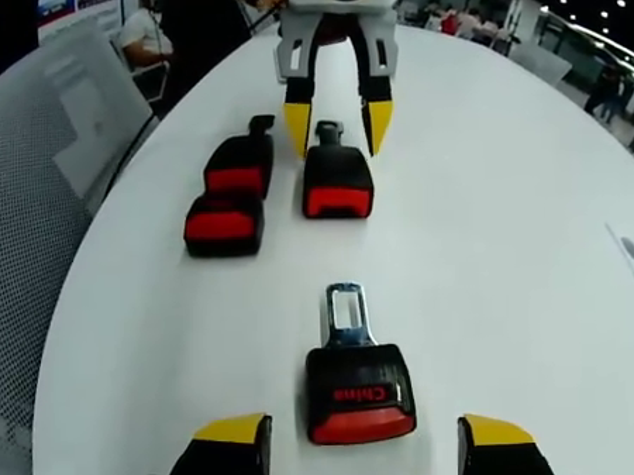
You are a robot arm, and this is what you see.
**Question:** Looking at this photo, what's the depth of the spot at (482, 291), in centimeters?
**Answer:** 18.7

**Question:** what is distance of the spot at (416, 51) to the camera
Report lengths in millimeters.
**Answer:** 708

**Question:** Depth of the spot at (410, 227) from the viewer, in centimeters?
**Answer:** 22.5

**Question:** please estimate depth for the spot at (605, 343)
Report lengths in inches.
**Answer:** 6.0

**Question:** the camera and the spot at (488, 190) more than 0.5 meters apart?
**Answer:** No

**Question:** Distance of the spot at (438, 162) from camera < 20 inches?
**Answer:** Yes

